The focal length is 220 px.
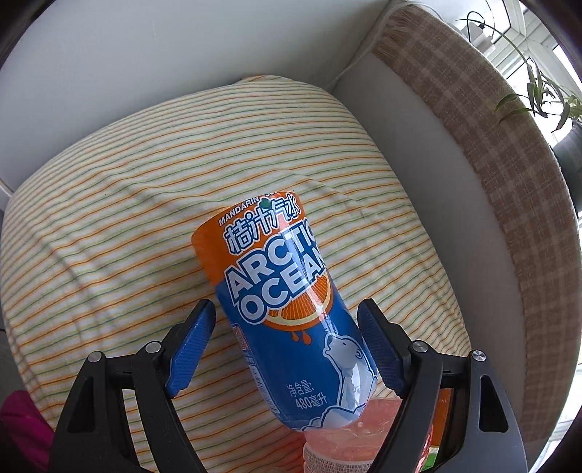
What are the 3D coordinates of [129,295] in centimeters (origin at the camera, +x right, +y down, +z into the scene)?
(-10.2, 3.5, 11.7)

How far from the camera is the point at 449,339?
0.183 metres

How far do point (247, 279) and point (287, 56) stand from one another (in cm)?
32.8

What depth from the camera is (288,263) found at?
0.093 m

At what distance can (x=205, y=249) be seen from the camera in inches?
3.90

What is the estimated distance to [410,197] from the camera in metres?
0.322

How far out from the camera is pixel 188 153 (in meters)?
0.160

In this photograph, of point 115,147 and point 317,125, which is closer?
point 115,147

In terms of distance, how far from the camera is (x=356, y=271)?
6.77 inches

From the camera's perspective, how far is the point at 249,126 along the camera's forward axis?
0.188 metres

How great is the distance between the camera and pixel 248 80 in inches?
9.02

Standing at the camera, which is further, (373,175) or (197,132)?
(373,175)

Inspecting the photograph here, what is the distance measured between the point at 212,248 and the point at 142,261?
69 mm

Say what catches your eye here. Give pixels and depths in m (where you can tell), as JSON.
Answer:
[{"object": "red-orange bottle", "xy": [346, 440]}, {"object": "checked ledge", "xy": [491, 153]}, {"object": "striped cloth", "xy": [109, 218], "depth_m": 0.125}]

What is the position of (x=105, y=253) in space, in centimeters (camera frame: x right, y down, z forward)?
(-12.5, 0.8, 11.8)

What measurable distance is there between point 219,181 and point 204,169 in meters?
0.016

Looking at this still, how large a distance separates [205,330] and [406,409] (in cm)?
9.1

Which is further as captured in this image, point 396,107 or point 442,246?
point 442,246
